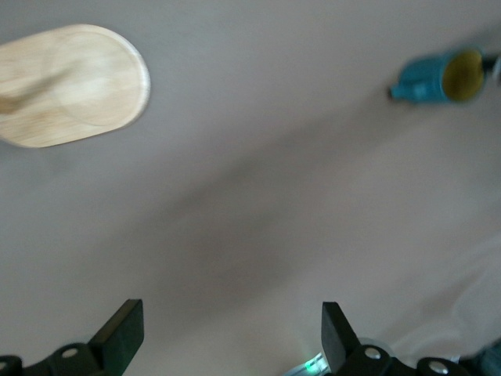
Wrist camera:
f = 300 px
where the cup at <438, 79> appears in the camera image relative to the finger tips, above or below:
above
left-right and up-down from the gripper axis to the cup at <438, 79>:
right: 0.27 m / up: 0.20 m
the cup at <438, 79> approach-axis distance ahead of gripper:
0.28 m
